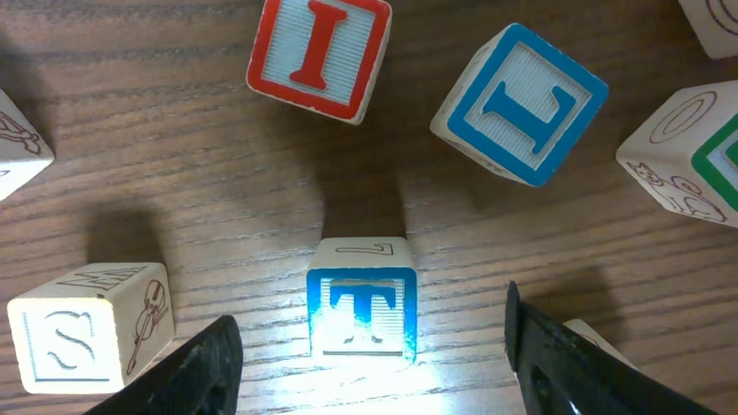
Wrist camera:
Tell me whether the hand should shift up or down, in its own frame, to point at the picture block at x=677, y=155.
Up
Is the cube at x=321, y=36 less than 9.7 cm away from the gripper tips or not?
Yes
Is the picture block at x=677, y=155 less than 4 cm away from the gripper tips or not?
No
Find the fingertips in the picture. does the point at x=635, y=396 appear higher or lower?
Lower
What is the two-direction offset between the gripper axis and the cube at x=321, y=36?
Left: 1.0 cm, up: 7.1 cm
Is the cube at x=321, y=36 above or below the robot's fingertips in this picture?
Above
